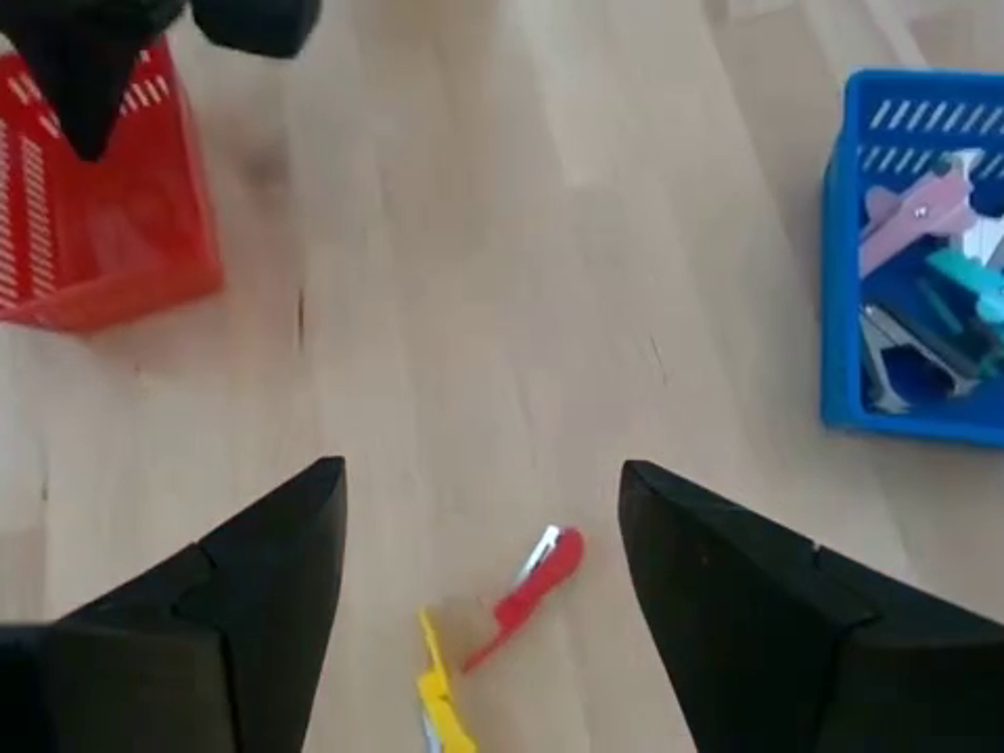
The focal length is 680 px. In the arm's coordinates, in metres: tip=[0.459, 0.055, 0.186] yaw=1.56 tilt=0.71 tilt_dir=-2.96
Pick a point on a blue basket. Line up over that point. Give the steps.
Blue basket: at (963, 260)
Where the gripper would land: (523, 567)
Gap right in the picture ≈ 0.189 m
Gap up in the picture ≈ 0.122 m
Picture right, in the arm's axes = (cos(yaw), sin(yaw)) = (cos(1.56), sin(1.56)) = (0.011, 1.000)
Picture up, in the arm's axes = (-sin(yaw), cos(yaw)) = (-1.000, 0.011)
Move = gap right * picture right + gap up * picture up = 0.189 * (0.011, 1.000) + 0.122 * (-1.000, 0.011) = (-0.120, 0.190) m
Goal = tip + move = (0.459, 0.055) + (-0.120, 0.190) = (0.339, 0.245) m
Distance to move = sqrt((-0.120)^2 + 0.190^2) = 0.225 m
Lined up already (within 0.02 m)? 0.225 >= 0.02, so no
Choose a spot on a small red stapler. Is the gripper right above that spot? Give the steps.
Small red stapler: at (528, 586)
Where the gripper would land: (523, 567)
Gap right in the picture ≈ 0.001 m
Gap up in the picture ≈ -0.008 m
Picture right, in the arm's axes = (cos(yaw), sin(yaw)) = (cos(1.56), sin(1.56)) = (0.011, 1.000)
Picture up, in the arm's axes = (-sin(yaw), cos(yaw)) = (-1.000, 0.011)
Move = gap right * picture right + gap up * picture up = 0.001 * (0.011, 1.000) + (-0.008) * (-1.000, 0.011) = (0.008, 0.001) m
Goal = tip + move = (0.459, 0.055) + (0.008, 0.001) = (0.467, 0.056) m
Distance to move = sqrt(0.008^2 + 0.001^2) = 0.008 m
Lined up (within 0.02 m)? 0.008 < 0.02, so yes
